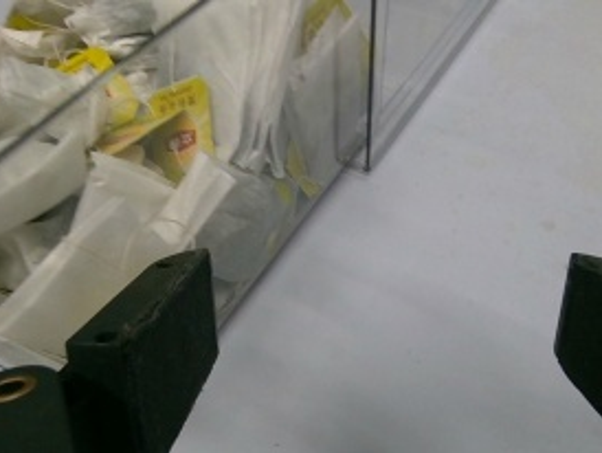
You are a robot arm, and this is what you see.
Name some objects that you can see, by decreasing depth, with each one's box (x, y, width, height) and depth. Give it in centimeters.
- white paper packet: [286, 15, 81, 172], 16.3 cm
- yellow tea bag: [57, 46, 84, 82], 16.1 cm
- yellow tea bag: [149, 77, 64, 77], 15.3 cm
- white paper packet: [193, 163, 99, 118], 15.2 cm
- yellow tea bag: [97, 117, 74, 39], 14.5 cm

